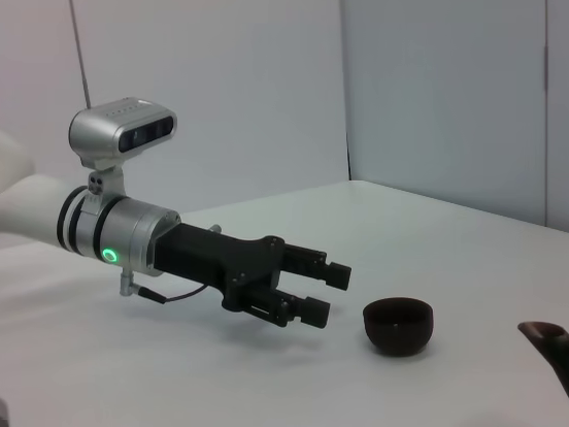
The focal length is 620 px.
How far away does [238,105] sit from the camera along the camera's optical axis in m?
0.929

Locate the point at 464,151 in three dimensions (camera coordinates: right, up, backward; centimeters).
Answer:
(23.6, 8.2, -81.7)

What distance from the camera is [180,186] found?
91.7cm

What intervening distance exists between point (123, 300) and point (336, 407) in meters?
0.286

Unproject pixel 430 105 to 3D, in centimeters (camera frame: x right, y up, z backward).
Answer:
(20.0, 14.8, -85.4)

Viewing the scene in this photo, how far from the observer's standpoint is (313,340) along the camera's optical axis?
49.1 cm

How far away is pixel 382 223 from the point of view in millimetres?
792

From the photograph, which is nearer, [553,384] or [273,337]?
[553,384]

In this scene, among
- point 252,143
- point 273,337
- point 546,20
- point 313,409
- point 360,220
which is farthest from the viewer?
point 252,143

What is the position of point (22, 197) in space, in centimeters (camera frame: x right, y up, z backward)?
(-21.3, 1.3, -51.5)

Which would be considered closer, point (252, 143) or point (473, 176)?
point (473, 176)

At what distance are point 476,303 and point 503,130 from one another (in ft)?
0.984

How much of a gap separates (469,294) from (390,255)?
131mm

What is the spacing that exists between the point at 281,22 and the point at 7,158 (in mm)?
517

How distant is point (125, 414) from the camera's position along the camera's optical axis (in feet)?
1.359

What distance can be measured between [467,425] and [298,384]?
115 millimetres

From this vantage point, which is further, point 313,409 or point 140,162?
point 140,162

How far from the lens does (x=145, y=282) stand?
0.653m

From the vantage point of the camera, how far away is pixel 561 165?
2.270 ft

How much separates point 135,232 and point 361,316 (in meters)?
0.199

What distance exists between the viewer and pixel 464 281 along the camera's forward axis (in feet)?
1.913

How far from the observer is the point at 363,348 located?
47.3 cm

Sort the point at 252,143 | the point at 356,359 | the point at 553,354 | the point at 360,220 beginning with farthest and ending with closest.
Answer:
the point at 252,143
the point at 360,220
the point at 356,359
the point at 553,354
